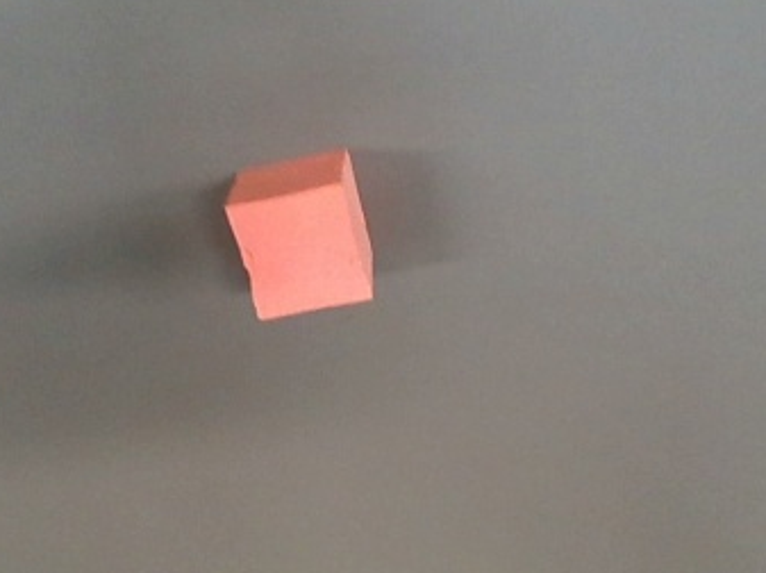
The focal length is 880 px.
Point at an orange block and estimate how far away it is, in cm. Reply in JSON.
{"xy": [296, 217], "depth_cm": 42.2}
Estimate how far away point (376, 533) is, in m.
0.579
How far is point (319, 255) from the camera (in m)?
0.430
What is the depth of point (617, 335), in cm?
50.8
